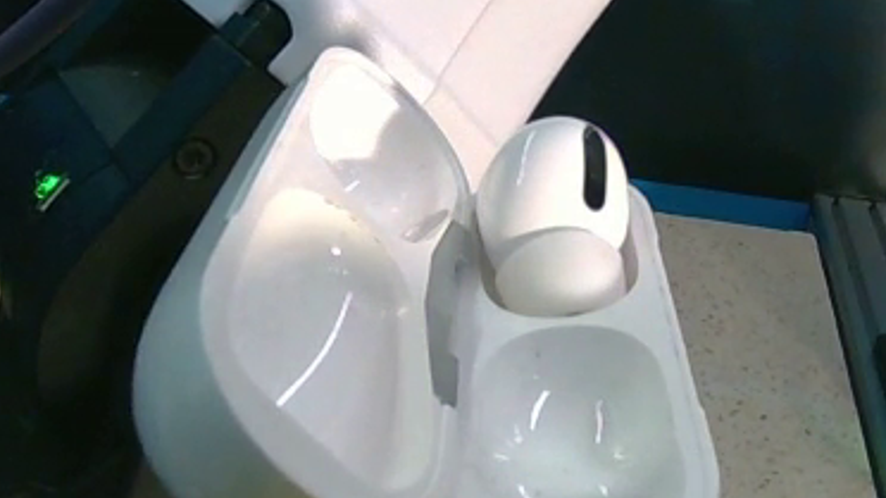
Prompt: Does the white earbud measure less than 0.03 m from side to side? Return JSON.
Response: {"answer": true}

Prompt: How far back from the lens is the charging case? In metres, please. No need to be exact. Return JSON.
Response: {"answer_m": 0.06}

